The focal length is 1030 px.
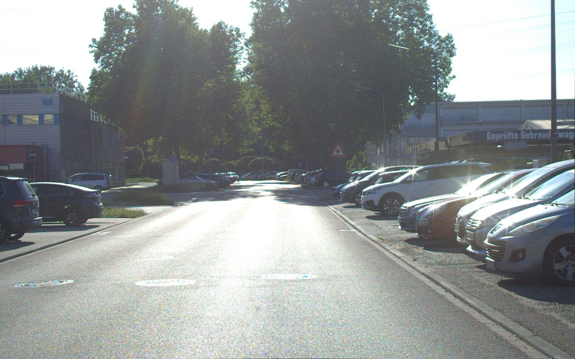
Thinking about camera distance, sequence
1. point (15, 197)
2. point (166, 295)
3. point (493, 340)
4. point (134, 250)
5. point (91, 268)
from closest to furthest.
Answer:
point (493, 340) → point (166, 295) → point (91, 268) → point (134, 250) → point (15, 197)

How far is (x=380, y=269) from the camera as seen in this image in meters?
17.1

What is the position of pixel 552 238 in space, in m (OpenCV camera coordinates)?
(3.32, 0.77, 12.75)

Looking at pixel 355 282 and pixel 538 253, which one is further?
pixel 355 282

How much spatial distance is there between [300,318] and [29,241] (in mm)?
16203

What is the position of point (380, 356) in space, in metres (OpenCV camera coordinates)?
(0.79, 1.49, 8.53)

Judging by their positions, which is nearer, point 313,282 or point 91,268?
point 313,282

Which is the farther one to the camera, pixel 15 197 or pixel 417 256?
pixel 15 197

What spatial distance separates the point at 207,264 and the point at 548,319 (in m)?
8.40

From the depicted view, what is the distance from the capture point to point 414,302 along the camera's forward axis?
1247 cm

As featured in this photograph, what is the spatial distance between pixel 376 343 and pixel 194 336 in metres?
1.71

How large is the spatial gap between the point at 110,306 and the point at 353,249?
10237 millimetres

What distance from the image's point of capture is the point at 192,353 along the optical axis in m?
8.74

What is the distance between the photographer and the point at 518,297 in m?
12.2

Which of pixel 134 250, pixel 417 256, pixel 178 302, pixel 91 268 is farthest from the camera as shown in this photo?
pixel 134 250

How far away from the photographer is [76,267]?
1835cm

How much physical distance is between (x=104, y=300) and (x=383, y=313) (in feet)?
11.8

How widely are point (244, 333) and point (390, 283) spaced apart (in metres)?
5.25

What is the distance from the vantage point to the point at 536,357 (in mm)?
8589

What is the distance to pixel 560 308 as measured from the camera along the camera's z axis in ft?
36.9

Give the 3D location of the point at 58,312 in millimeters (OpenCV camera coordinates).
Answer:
(-2580, 1547, 11677)

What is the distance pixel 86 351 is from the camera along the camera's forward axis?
877cm

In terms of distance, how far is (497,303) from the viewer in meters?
11.9
